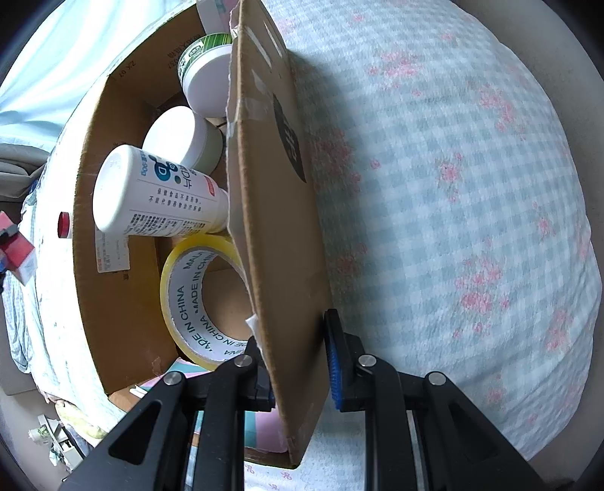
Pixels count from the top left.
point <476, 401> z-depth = 16.3 centimetres
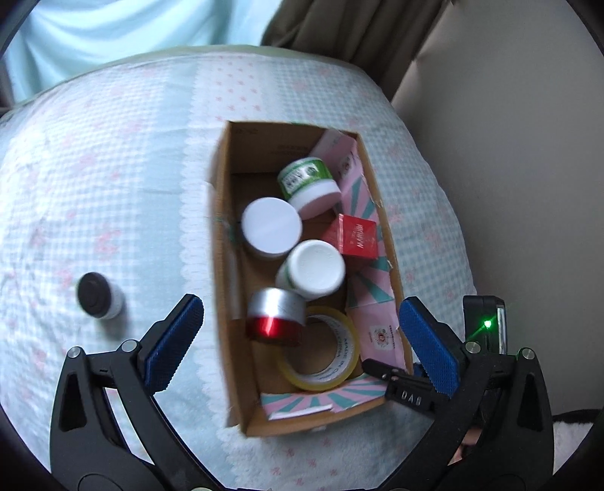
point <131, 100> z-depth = 33.3 centimetres
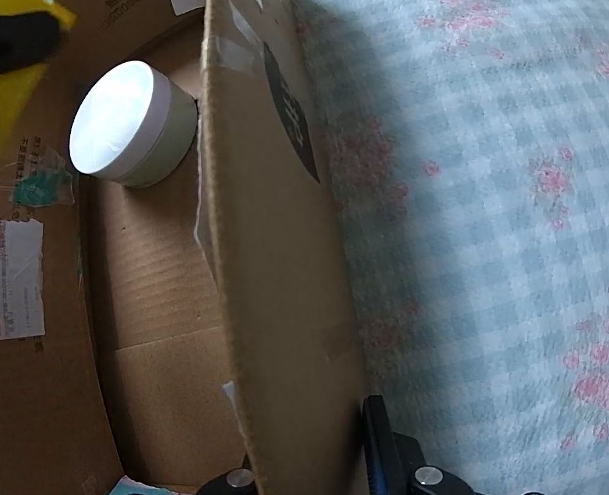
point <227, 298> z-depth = 6.6 centimetres
